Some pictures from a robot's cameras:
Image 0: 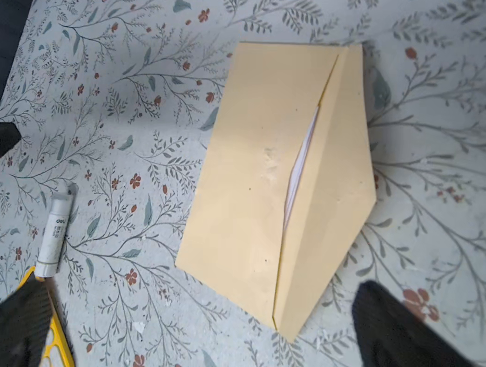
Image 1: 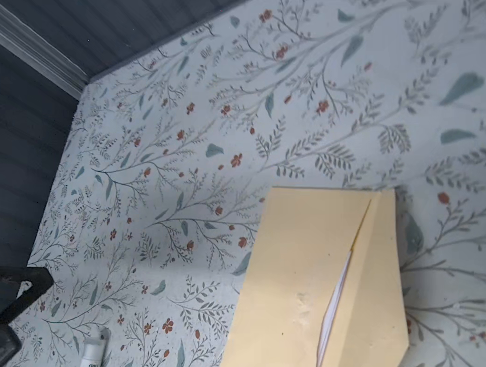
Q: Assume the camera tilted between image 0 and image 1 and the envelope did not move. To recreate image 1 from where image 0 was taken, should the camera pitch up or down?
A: Up
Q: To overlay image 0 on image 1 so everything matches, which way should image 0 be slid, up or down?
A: Down
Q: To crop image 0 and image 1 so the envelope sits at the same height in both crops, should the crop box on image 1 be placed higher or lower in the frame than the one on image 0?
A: Lower
